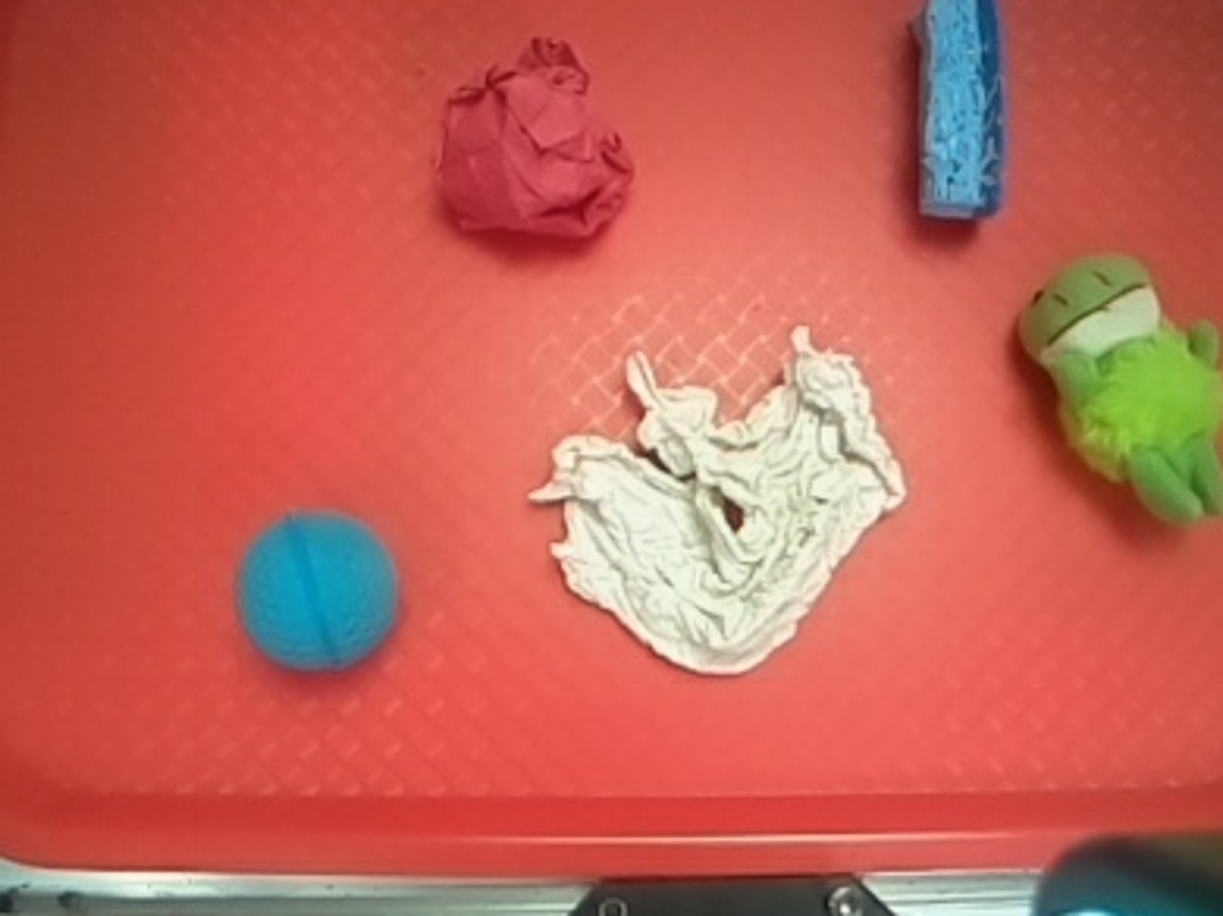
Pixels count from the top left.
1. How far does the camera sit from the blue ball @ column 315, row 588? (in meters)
Approx. 0.273 m
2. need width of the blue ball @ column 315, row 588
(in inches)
Approx. 1.6 in
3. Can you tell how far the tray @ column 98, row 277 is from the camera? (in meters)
Approx. 0.305 m
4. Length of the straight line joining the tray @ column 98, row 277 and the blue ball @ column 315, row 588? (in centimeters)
Approx. 12.5 cm
